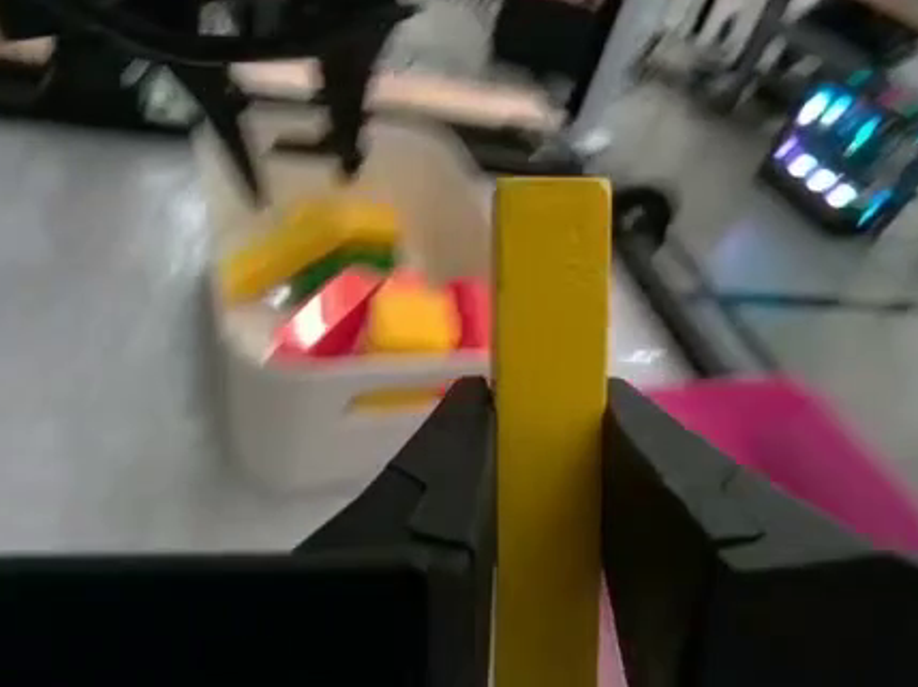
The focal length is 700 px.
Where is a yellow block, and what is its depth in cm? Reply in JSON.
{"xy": [551, 268], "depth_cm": 8.6}
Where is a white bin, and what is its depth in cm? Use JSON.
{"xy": [313, 441], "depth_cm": 26.2}
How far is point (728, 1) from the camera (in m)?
4.057
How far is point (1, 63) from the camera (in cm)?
47.9
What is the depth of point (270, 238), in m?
0.370
